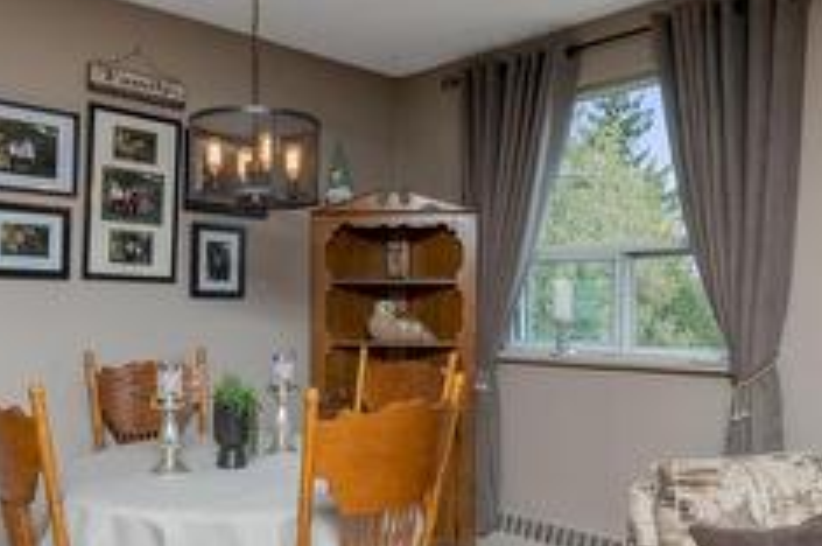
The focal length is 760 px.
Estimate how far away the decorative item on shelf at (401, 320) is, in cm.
355.8
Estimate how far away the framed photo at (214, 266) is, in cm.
331.4
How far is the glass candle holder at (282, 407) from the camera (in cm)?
262.9
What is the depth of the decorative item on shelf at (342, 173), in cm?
291.2
